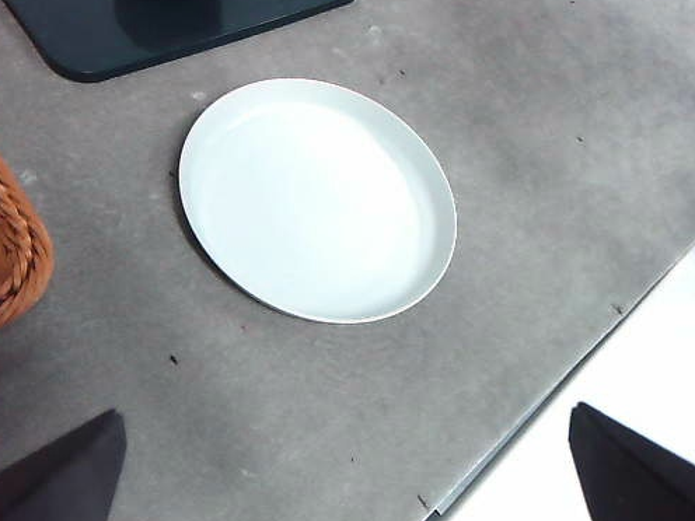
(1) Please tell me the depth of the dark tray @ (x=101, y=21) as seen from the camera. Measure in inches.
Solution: 17 in.
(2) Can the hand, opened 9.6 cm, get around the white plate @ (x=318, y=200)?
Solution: No.
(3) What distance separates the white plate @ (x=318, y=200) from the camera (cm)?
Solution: 43 cm.
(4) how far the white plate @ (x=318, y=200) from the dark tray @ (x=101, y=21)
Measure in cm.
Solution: 19 cm.
